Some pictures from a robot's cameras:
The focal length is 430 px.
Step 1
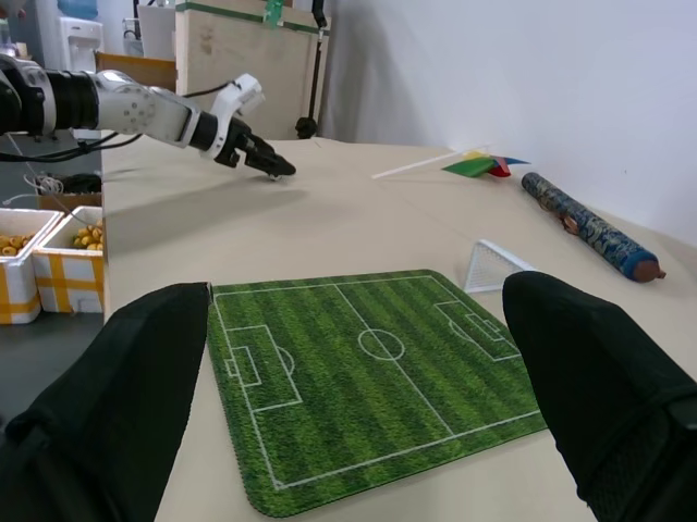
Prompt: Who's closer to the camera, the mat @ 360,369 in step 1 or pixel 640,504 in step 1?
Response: pixel 640,504 in step 1

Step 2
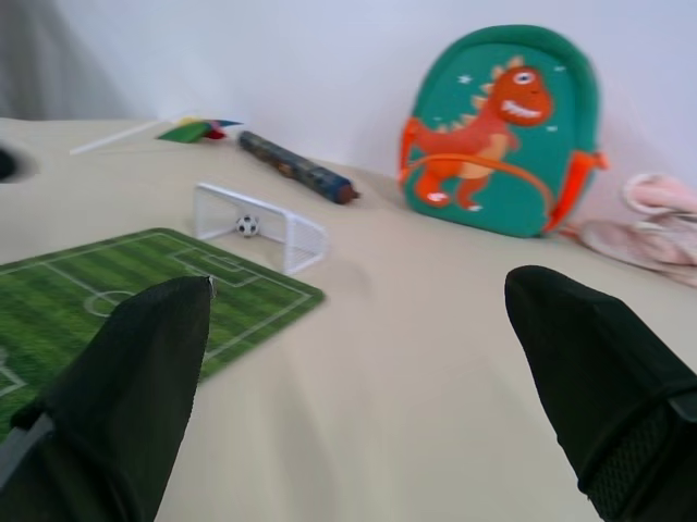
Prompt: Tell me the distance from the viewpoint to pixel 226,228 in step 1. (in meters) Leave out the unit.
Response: 0.467

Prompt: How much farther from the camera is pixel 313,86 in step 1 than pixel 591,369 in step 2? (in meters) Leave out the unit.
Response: 1.351

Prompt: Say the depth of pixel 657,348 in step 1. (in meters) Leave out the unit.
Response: 0.066

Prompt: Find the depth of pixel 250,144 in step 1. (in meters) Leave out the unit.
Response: 0.598

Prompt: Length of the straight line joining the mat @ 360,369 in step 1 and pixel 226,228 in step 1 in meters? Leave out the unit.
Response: 0.249

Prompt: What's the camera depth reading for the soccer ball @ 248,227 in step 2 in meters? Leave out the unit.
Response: 0.446

